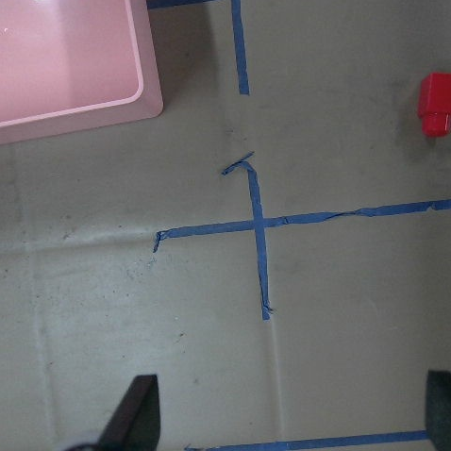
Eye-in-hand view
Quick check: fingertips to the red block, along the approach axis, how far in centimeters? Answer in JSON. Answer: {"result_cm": 27.3}
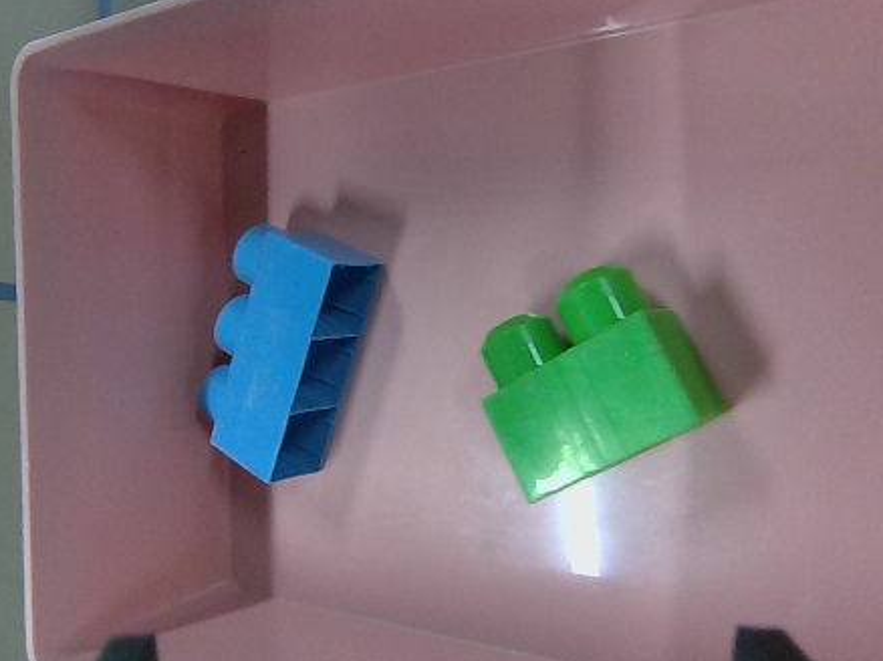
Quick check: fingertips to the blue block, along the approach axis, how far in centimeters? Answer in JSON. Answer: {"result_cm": 21.5}
